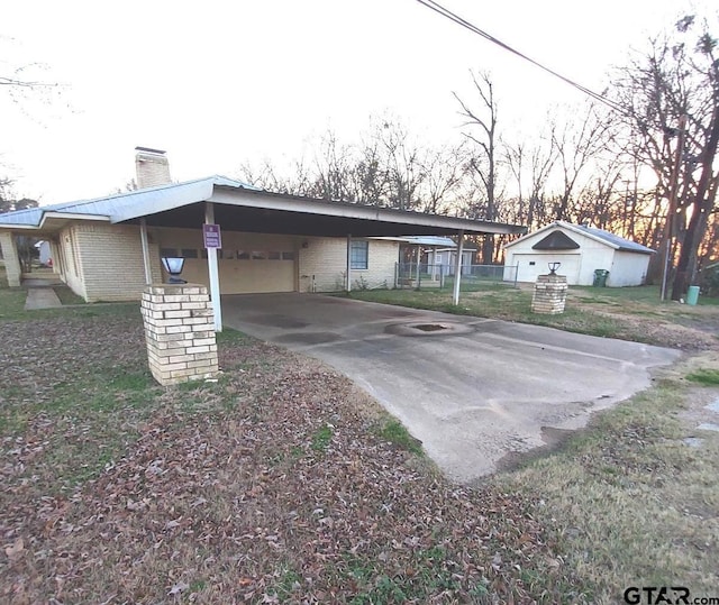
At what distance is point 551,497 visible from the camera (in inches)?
92.9

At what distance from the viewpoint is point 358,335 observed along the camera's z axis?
7.39 m

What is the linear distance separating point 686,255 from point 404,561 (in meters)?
16.8

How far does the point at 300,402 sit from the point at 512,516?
222cm

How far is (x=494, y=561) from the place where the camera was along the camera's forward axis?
1854 millimetres

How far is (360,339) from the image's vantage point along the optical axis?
22.9 feet

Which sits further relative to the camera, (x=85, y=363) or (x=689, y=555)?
(x=85, y=363)

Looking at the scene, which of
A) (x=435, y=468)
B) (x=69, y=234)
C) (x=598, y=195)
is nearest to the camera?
(x=435, y=468)

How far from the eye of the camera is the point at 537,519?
7.09ft

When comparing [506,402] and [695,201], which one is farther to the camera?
[695,201]

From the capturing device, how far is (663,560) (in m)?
1.85

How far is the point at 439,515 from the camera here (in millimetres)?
2182

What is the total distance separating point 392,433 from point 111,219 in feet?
32.4

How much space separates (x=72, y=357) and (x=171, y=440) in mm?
3285

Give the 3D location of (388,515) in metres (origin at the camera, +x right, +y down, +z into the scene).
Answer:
(0.18, 1.33, 2.16)

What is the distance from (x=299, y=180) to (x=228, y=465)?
88.8 feet

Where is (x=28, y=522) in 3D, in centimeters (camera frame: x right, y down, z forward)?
(-188, 125, 197)

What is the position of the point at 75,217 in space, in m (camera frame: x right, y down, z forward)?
(-7.80, -2.35, 9.52)

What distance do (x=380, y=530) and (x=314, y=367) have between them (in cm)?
302

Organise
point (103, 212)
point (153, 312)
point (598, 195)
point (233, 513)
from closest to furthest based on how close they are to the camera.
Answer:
1. point (233, 513)
2. point (153, 312)
3. point (103, 212)
4. point (598, 195)

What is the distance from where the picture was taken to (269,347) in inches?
234

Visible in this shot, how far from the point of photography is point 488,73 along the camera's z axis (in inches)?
1022

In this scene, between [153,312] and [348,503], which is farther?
[153,312]
